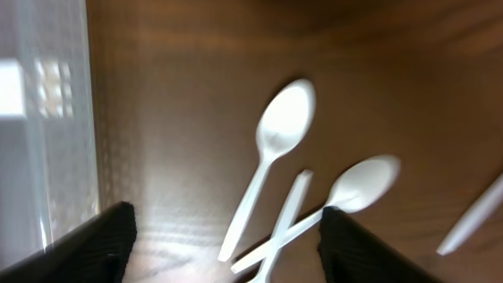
The side-to-side move that centers the gripper on the white spoon at (x=285, y=122) is 50 millimetres to the right.
The axial distance from the jaws to the white spoon at (x=285, y=122) is 155 millimetres.
